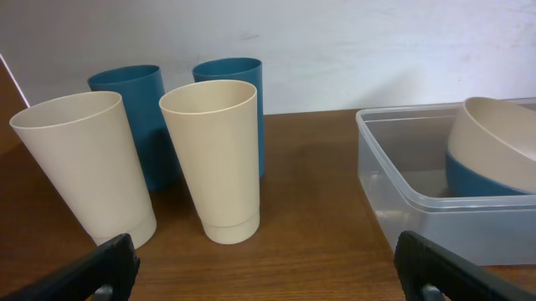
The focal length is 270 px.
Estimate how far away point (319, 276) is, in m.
0.268
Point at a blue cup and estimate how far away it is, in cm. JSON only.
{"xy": [135, 80], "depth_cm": 32.4}
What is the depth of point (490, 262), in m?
0.255
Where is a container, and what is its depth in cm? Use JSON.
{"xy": [482, 226], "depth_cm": 22.4}
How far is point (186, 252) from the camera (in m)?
0.304
